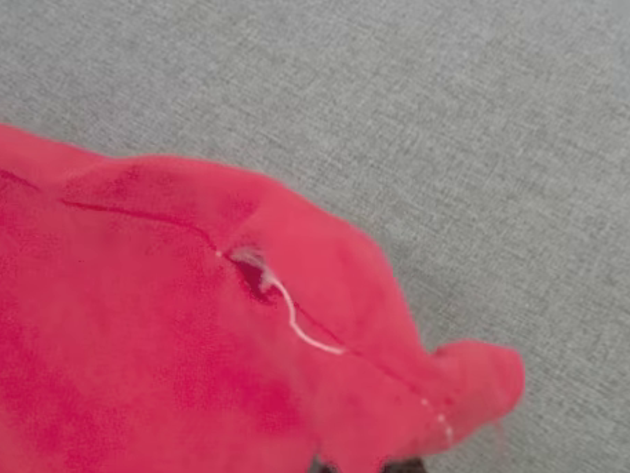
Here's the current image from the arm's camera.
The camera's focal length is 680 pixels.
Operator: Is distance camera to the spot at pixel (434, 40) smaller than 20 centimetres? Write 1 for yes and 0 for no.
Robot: 0
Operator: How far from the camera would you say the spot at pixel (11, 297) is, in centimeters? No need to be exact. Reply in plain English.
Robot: Approximately 19 centimetres.
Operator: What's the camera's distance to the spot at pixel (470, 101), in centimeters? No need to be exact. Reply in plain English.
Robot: Depth: 24 centimetres.
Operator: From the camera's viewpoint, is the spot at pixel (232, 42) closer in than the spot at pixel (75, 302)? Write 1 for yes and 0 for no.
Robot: 0
